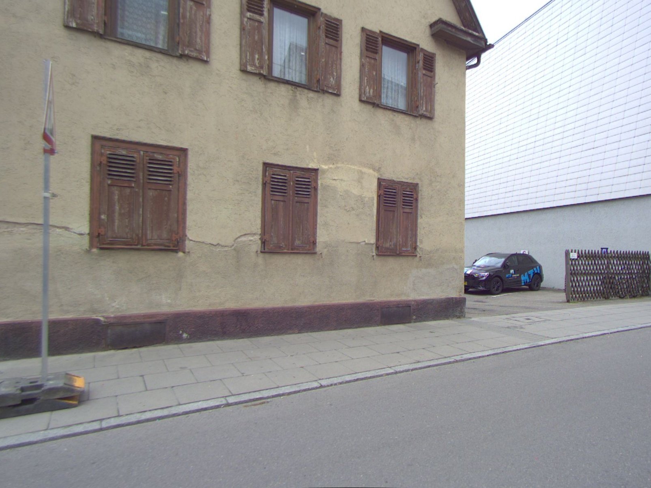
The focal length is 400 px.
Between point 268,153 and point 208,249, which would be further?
point 268,153

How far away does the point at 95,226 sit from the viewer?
557 cm

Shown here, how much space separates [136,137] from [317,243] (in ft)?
10.2

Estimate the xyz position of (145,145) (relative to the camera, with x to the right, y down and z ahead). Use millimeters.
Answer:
(-2495, -1314, 5792)

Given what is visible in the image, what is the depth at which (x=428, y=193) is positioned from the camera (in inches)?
321

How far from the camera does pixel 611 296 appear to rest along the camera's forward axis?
12092 mm

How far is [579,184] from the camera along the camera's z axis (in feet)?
52.8

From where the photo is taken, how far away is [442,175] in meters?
8.35

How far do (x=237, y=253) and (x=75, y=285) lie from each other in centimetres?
213

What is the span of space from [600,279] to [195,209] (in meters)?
12.6

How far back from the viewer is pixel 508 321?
802 centimetres

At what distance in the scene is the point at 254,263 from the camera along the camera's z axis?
651 centimetres

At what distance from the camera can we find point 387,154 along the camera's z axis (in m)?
7.72

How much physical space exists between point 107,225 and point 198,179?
4.43ft

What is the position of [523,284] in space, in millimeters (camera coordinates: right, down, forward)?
(9161, 1799, 17868)

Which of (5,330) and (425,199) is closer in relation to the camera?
(5,330)

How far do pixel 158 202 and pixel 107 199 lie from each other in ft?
2.02

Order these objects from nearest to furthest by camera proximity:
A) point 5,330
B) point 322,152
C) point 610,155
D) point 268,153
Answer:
point 5,330, point 268,153, point 322,152, point 610,155

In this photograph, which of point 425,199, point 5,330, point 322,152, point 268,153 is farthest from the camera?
point 425,199

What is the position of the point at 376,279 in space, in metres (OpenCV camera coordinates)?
(0.97, 0.66, 7.59)

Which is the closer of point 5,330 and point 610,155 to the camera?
point 5,330

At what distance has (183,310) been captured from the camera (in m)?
6.08

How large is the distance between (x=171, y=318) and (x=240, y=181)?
2.21 meters
